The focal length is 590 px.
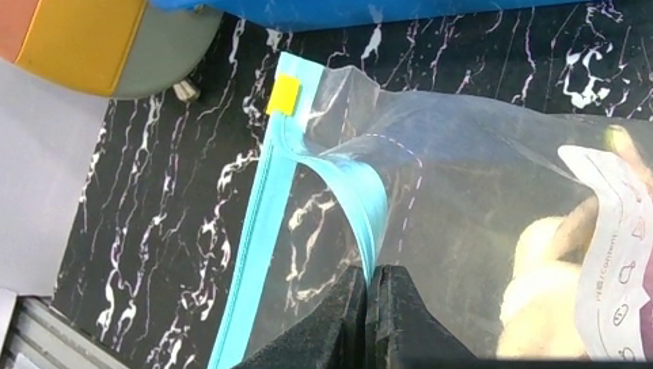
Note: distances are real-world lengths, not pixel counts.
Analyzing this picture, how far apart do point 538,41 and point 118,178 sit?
0.49 m

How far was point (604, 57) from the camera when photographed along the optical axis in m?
0.36

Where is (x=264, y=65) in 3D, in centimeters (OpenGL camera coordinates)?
(-5.7, 11.3, -57.9)

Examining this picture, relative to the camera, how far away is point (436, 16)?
0.46 meters

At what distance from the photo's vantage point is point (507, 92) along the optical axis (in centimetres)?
40.5

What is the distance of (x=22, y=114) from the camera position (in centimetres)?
73.0

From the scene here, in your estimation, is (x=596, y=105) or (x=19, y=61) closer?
(x=596, y=105)

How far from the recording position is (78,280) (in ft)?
2.33

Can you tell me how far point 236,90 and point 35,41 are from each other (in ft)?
0.57

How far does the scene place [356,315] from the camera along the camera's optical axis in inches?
4.57

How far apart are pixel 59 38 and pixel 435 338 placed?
0.49 metres

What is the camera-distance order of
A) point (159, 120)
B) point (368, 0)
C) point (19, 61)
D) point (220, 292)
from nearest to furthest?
point (368, 0) → point (19, 61) → point (220, 292) → point (159, 120)

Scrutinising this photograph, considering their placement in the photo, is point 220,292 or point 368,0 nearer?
point 368,0

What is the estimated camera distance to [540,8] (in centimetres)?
40.2

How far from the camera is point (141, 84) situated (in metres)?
0.57

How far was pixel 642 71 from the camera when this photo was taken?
34.7cm

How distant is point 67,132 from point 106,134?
0.07 metres

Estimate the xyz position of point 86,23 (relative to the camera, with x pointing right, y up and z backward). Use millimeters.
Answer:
(-195, 132, -517)

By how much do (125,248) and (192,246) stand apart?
0.361 feet

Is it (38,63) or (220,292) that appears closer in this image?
(38,63)

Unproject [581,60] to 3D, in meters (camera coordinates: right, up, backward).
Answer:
(0.169, 0.082, -0.374)

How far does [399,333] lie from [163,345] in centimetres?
53.4

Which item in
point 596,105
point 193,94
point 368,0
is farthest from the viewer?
point 193,94
